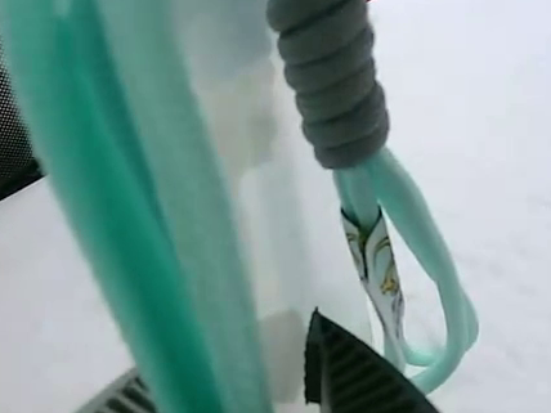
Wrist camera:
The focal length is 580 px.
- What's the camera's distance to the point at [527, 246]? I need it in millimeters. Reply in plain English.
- It's about 278 mm away.
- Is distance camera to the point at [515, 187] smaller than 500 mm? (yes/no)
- Yes
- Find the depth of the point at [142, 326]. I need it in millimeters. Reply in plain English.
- It's 88 mm away.
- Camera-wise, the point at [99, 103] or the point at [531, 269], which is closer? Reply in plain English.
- The point at [99, 103] is closer.
